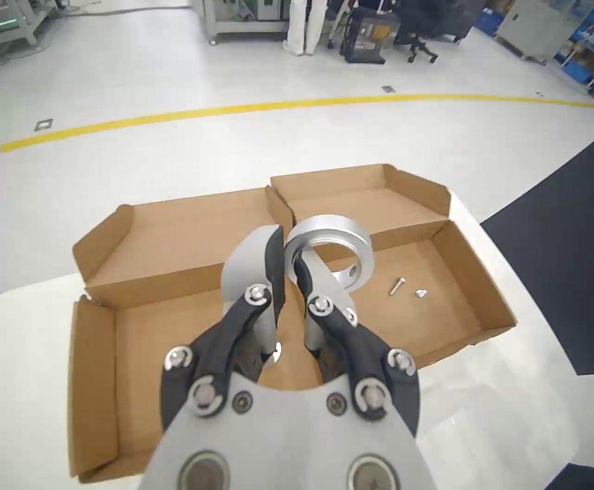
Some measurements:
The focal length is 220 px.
**Question:** For this image, determine the depth of the point at (x=246, y=391).
**Answer:** 0.06 m.

**Question:** How far does the camera sit from the point at (x=333, y=36)?
**Answer:** 2.39 m.

**Question:** What's the camera's distance to the point at (x=480, y=214)?
**Answer:** 1.57 m.

**Question:** How much distance lies between the point at (x=480, y=214) and the point at (x=461, y=242), point to point?
**Answer:** 1.60 m.

**Question:** How much farther than the point at (x=102, y=190) is the point at (x=509, y=180) from the camera?
**Answer:** 0.51 m.

